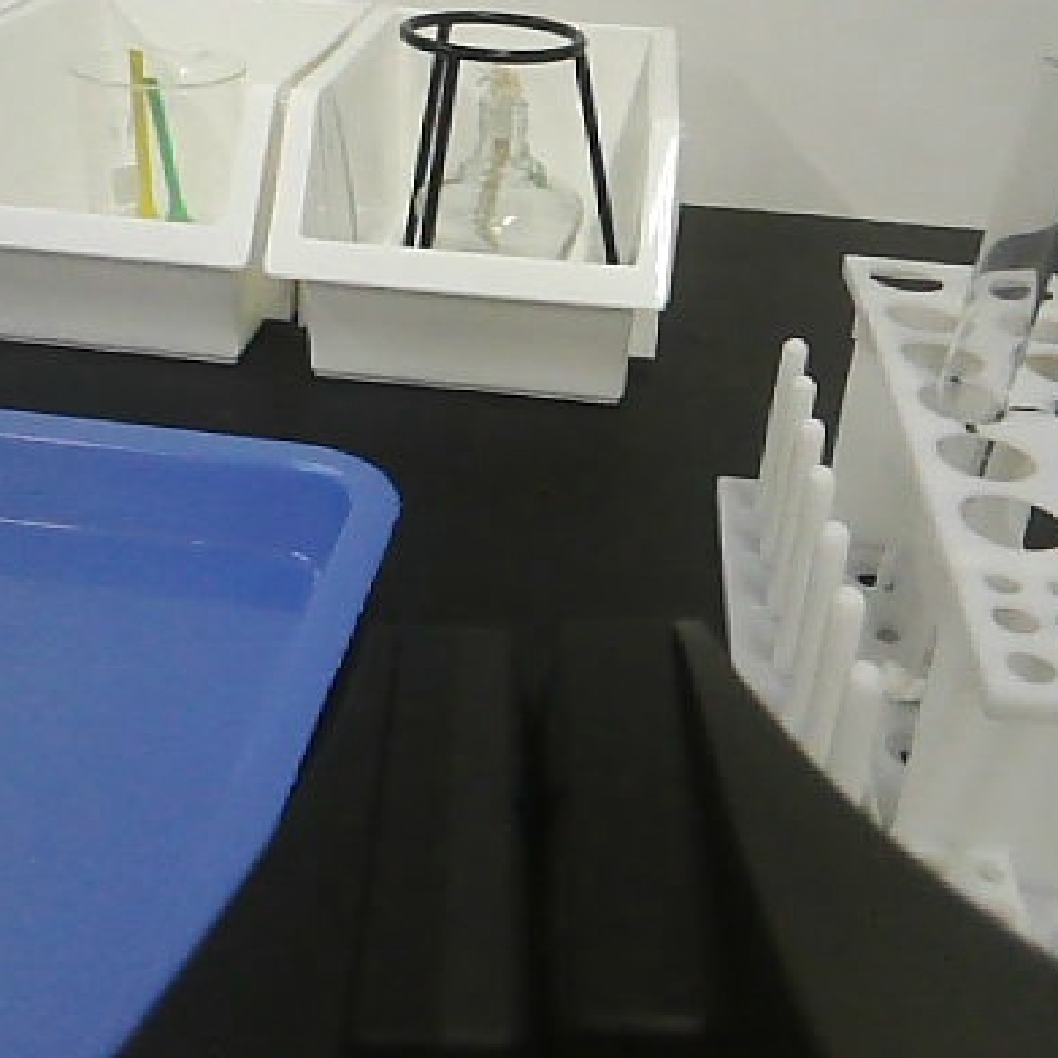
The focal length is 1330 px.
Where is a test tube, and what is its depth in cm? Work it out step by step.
Position in the image: (1035, 207)
Edge pixels: (984, 229), (1056, 254)
Span in the image = √((1056 − 984)² + (254 − 229)²) = 76 px
True span ≈ 1.8 cm
Depth = focal length × true span ÷ span in the image = 1330 × 1.8 ÷ 76 = 31.5 cm
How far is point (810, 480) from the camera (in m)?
0.36
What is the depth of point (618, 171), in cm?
64.4
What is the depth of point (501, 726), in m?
0.10
